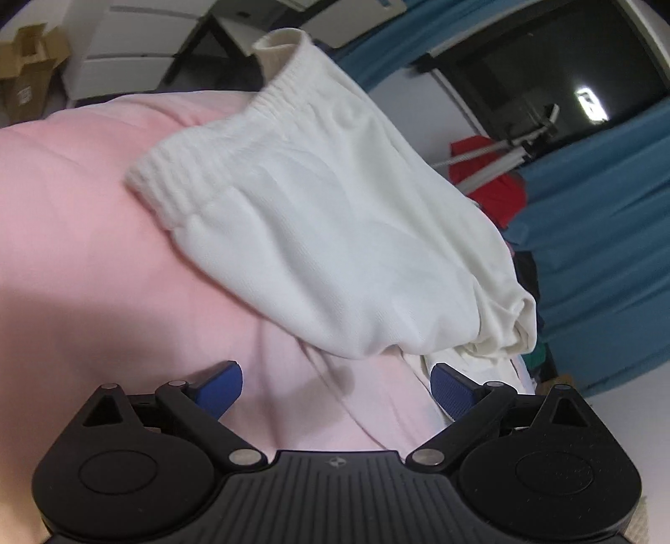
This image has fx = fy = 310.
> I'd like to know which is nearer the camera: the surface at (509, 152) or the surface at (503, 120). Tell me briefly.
The surface at (509, 152) is in front.
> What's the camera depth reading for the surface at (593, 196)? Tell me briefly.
Looks like 1.115 m.
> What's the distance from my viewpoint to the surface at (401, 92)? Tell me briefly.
1.418 m, roughly.
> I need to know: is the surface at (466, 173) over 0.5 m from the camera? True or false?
True.
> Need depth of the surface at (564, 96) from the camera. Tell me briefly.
I'd say 1.097 m.
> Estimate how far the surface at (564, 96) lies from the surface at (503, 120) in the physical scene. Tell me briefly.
Close to 0.434 m.
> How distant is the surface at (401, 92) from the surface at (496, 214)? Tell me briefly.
Approximately 0.871 m.
